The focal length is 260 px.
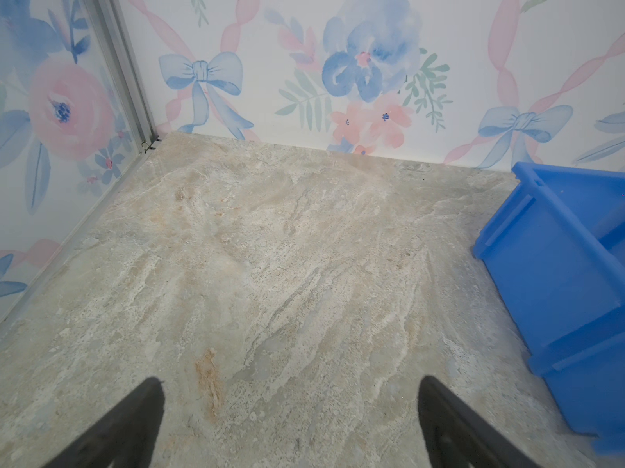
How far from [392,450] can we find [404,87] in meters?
0.461

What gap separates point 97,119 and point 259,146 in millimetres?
252

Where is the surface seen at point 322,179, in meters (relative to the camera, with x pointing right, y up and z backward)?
(0.014, 0.083, -0.434)

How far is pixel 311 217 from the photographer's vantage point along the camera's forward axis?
1.225ft

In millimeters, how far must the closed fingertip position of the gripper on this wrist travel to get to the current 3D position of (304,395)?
155

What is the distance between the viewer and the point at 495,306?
0.315 meters

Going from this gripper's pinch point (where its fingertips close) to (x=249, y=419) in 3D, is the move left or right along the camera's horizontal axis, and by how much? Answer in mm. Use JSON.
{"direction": "left", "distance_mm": 43}

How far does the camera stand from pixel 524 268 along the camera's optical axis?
0.961ft

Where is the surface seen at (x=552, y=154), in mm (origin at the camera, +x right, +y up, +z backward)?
(437, 136, -523)

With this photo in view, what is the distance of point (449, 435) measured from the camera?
0.079m

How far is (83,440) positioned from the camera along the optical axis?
5.9cm

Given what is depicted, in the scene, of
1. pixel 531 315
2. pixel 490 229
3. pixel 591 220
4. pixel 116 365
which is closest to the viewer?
pixel 116 365

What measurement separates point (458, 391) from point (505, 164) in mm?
454

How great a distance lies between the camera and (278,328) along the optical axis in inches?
10.30

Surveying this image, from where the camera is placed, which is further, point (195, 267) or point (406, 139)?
point (406, 139)

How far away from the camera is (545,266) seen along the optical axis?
0.269 m

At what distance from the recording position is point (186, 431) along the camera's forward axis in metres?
0.196

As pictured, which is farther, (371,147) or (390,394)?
(371,147)

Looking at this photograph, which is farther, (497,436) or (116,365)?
(116,365)

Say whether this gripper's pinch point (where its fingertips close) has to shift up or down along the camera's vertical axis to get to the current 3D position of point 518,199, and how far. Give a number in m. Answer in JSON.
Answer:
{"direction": "up", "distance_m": 0.087}

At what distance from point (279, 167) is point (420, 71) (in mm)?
264

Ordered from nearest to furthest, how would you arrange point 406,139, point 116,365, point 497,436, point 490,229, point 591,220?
point 497,436, point 116,365, point 490,229, point 591,220, point 406,139

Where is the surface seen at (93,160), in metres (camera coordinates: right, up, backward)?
(-0.340, 0.107, -0.381)

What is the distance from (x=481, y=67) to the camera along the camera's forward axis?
43.1 centimetres

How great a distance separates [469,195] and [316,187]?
251 mm

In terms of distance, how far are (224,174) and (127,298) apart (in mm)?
221

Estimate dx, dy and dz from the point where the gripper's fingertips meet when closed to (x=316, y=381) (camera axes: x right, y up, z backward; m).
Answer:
(0.011, -0.071, -0.143)
